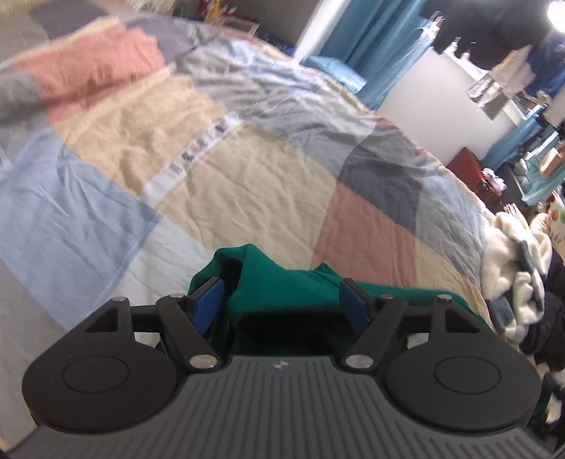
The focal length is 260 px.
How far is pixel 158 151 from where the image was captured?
0.323m

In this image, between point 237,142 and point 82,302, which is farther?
point 237,142

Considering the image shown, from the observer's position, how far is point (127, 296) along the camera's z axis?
0.212m

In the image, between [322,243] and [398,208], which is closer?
[322,243]

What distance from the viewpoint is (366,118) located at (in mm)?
629

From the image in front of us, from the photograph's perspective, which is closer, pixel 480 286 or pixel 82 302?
pixel 82 302

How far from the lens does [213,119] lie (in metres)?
0.401

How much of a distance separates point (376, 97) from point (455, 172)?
1069mm

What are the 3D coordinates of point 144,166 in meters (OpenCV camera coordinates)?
(-0.180, -0.072, 0.302)

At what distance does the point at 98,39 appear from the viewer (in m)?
0.282

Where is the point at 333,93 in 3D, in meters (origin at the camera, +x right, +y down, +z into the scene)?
(0.133, -0.343, 0.635)

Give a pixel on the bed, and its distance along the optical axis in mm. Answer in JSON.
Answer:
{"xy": [230, 184], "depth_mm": 344}

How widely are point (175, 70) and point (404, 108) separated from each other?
74.50 inches

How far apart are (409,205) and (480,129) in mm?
1923

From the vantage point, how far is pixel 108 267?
216mm

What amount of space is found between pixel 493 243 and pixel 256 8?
4.358 feet

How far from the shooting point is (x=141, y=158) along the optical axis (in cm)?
30.5

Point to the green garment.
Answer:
(283, 286)

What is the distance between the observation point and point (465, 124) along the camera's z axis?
1.661 metres
